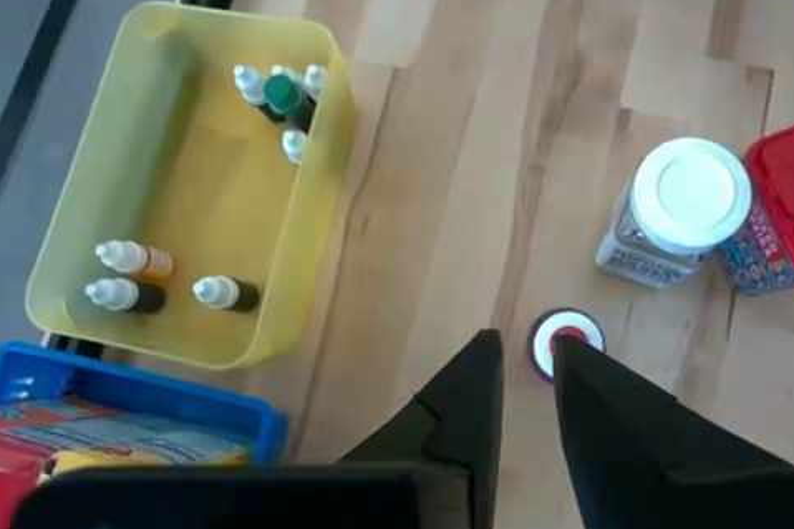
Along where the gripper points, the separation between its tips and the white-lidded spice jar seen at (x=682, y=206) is 4.1 inches.
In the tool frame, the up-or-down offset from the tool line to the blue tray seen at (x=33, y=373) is 3.9 inches down.
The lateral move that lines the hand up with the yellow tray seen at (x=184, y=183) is 7.9 inches left.
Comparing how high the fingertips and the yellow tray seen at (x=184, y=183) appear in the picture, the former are lower.
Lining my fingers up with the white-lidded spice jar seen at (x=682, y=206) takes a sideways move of 2.7 inches right.
